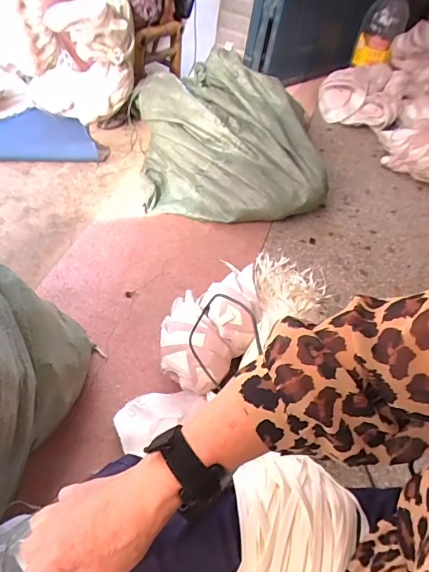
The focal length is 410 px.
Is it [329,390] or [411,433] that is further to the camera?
[411,433]

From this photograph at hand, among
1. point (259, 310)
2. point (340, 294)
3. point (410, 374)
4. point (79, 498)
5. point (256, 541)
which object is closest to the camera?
point (410, 374)

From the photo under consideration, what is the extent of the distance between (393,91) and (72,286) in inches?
70.89

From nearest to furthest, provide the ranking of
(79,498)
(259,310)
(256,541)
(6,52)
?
(79,498) < (256,541) < (259,310) < (6,52)

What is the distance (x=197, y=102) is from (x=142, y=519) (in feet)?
4.224

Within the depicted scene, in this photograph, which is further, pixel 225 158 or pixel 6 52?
pixel 6 52

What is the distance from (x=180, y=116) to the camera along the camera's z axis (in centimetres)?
133.8

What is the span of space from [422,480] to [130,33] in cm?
150.6

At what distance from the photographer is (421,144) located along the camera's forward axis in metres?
1.614

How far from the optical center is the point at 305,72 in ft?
7.247

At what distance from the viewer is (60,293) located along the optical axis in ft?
3.514

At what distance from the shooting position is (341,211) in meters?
1.485

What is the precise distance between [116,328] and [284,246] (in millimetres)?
588

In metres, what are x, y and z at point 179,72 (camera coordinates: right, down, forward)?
(-0.160, -0.976, 1.894)

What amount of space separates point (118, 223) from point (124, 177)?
206mm

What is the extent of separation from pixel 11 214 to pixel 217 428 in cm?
118.2

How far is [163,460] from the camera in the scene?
11.55 inches

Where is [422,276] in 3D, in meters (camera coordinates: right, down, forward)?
(0.645, -0.029, 1.285)

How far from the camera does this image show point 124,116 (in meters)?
1.556

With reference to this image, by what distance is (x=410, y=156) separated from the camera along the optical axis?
5.327 ft

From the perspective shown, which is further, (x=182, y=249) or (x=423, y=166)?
(x=423, y=166)

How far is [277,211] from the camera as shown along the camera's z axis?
1.276 m

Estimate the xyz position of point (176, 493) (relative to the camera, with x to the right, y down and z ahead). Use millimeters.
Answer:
(-26, 144, 286)
